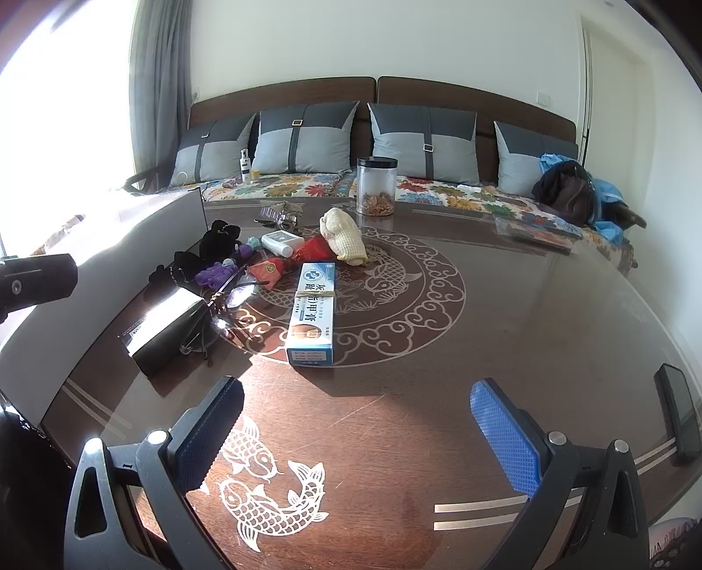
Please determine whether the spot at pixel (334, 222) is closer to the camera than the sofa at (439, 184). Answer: yes
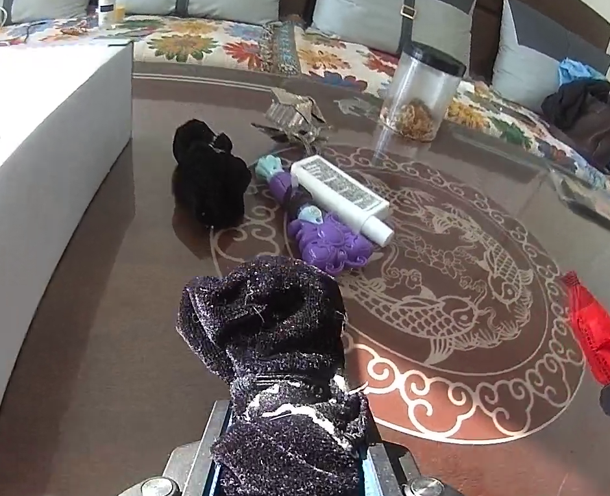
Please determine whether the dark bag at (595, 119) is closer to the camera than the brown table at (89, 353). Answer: no
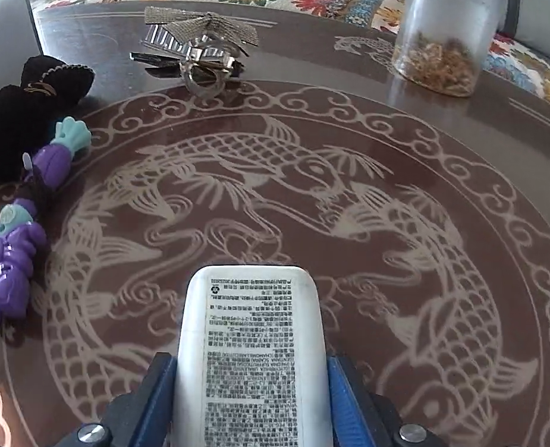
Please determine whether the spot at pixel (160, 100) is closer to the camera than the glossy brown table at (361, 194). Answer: no
